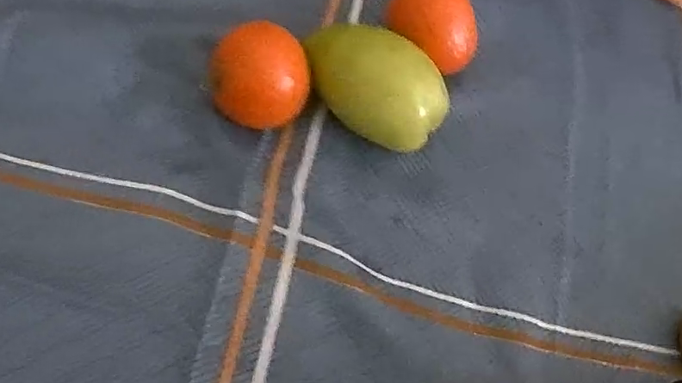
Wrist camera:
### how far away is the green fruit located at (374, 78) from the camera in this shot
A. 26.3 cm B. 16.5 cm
B

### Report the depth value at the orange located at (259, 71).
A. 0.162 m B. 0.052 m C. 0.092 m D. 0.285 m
A

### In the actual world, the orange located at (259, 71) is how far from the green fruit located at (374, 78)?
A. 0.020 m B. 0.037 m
B

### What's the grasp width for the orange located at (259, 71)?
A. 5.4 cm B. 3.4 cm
B

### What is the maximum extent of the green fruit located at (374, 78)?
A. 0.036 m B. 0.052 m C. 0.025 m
B

